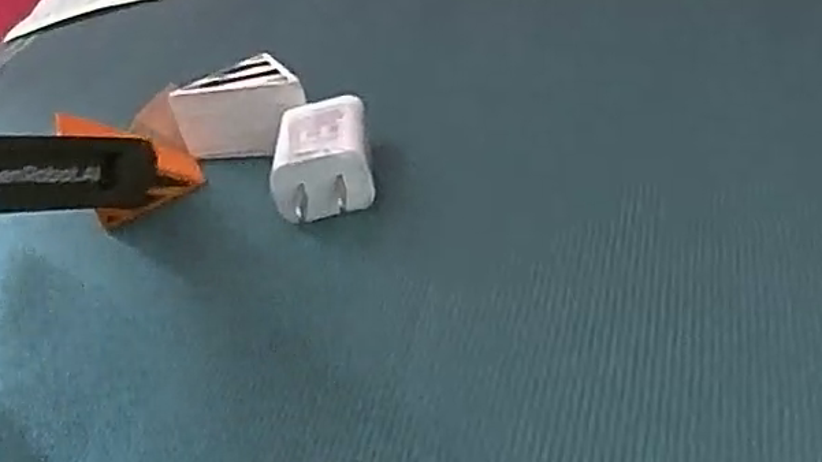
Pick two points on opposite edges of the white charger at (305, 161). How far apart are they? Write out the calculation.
True size: about 2.9 cm
Endpoints: (272, 166), (367, 152)
Apparent size = sqrt((367 - 272)^2 + (166 - 152)^2) = 96 px
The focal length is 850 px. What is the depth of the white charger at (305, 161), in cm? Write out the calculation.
Depth = focal length * true size / apparent size = 850 * 2.9 / 96 = 25.7 cm
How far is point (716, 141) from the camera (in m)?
0.26
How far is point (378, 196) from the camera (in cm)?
26.6
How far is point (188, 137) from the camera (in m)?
0.30
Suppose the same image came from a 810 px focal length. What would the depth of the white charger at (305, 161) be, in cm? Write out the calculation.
Depth = focal length * true size / apparent size = 810 * 2.9 / 96 = 24.5 cm
